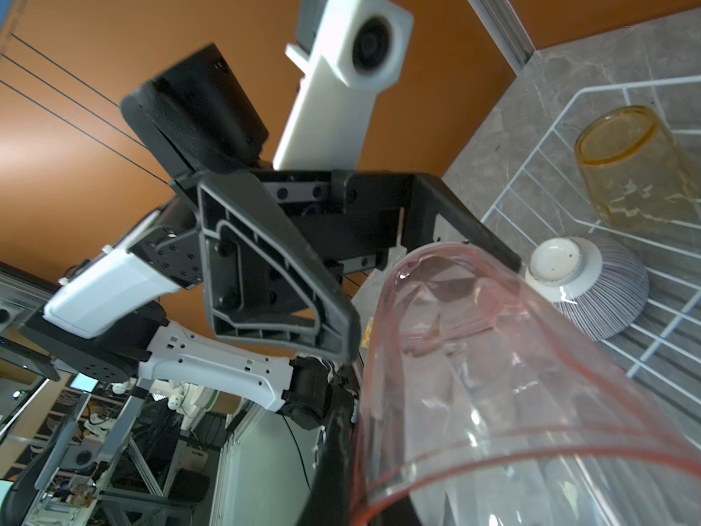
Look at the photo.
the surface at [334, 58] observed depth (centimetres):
12.3
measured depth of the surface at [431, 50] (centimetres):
62.7
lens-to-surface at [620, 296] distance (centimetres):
24.9
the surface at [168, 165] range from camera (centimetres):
19.0
